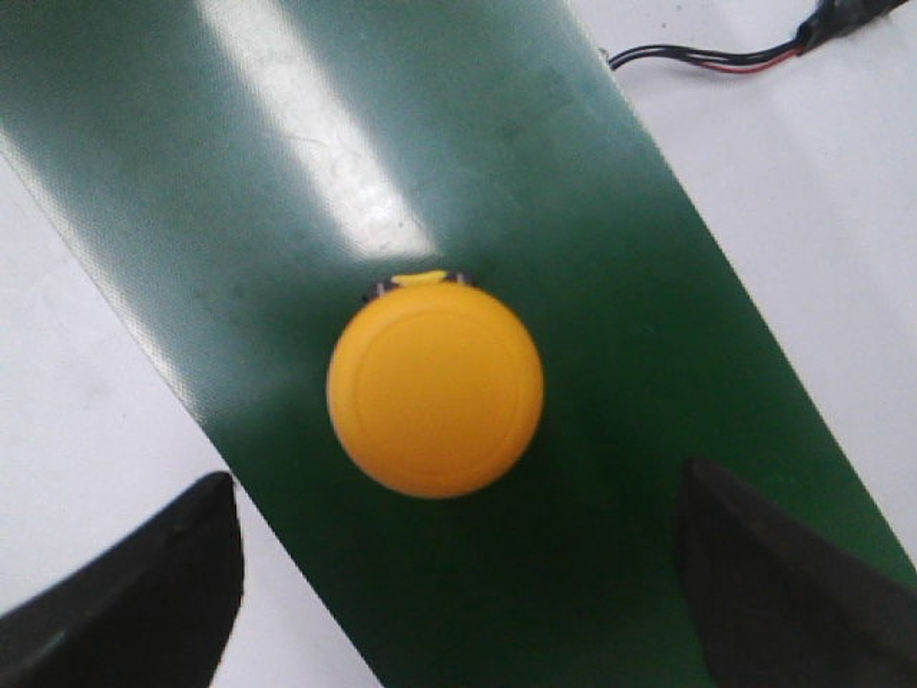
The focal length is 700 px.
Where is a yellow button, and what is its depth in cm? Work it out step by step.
Pixel: (434, 373)
Endpoints: (327, 389), (542, 389)
Apparent span = 542 − 327 = 215 px
Real span ≈ 4.4 cm
Depth = focal length × real span ÷ apparent span = 700 × 4.4 ÷ 215 = 14.3 cm
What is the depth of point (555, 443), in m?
0.202
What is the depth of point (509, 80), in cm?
19.5
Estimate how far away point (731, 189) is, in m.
0.269
